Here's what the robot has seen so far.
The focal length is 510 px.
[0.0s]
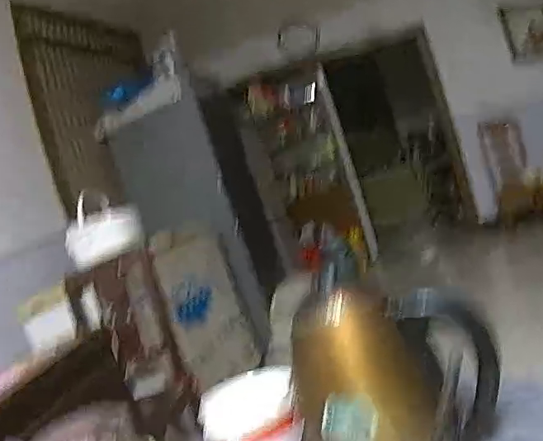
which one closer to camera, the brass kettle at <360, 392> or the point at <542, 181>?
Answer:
the brass kettle at <360, 392>
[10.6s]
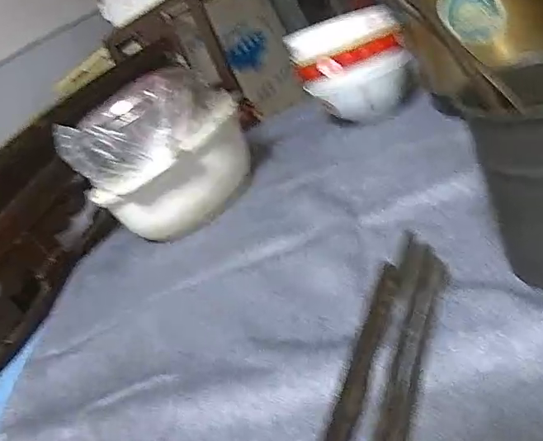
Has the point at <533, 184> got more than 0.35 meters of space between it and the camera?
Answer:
no
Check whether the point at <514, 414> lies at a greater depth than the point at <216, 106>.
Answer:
no
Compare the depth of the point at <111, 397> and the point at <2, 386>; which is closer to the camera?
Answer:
the point at <111, 397>
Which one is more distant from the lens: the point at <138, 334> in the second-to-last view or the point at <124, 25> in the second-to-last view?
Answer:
the point at <124, 25> in the second-to-last view
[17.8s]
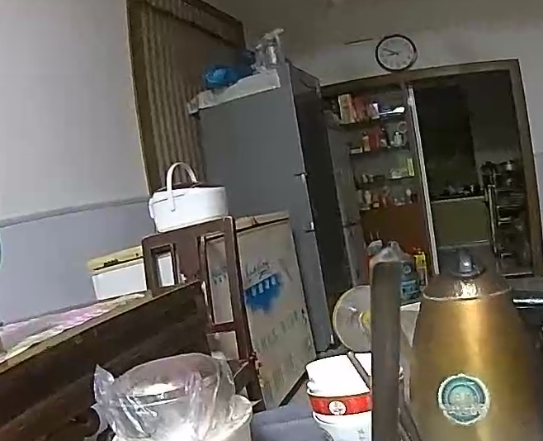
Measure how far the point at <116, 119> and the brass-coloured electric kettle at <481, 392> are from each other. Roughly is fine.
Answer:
2.4 meters
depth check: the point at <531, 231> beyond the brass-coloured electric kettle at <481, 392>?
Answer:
yes
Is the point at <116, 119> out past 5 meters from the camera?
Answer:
no
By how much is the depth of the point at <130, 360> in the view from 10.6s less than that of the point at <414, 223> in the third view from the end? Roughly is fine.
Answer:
4.4 meters
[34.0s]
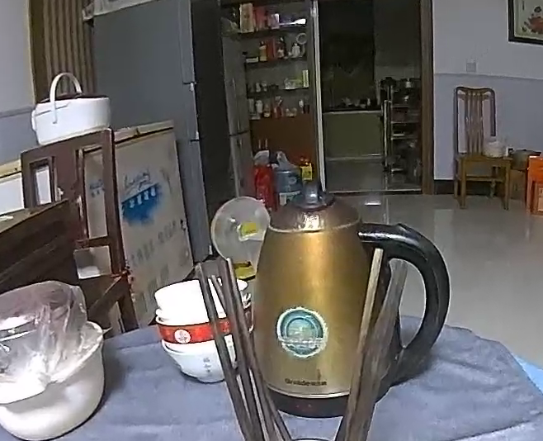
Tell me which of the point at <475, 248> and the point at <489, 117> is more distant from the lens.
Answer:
the point at <489, 117>
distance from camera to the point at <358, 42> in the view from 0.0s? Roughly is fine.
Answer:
4.3 meters
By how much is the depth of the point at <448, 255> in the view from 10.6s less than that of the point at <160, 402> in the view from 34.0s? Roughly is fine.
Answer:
0.3 meters
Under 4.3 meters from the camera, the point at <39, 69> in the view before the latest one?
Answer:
yes
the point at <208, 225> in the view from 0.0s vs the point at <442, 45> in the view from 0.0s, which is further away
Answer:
the point at <442, 45> in the view from 0.0s
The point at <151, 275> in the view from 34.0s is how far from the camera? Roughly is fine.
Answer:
2.3 meters
